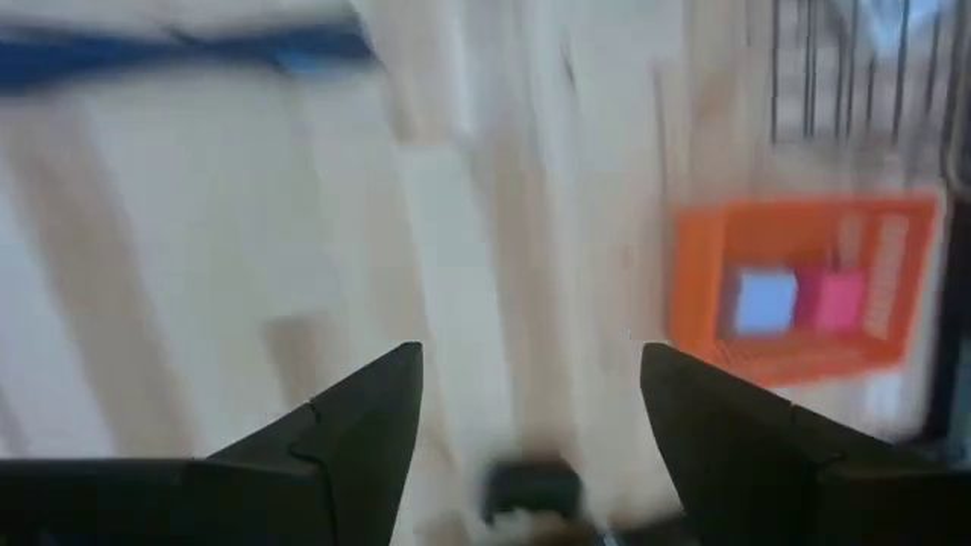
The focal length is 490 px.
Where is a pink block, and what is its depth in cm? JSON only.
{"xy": [830, 288], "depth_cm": 31.3}
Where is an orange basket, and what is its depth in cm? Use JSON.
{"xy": [774, 234], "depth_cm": 32.4}
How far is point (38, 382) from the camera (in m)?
0.246
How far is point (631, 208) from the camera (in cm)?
30.2
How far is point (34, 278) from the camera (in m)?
0.234
